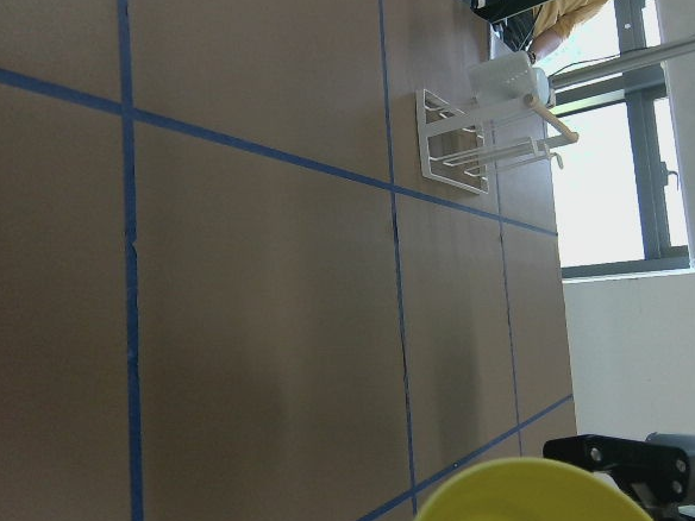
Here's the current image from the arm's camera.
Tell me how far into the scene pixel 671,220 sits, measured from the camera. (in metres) 2.469 metres
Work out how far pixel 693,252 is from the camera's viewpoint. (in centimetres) 227.0 centimetres
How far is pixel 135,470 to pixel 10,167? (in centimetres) 22.8 centimetres
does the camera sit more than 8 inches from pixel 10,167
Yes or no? yes
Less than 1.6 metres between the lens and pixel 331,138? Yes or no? yes
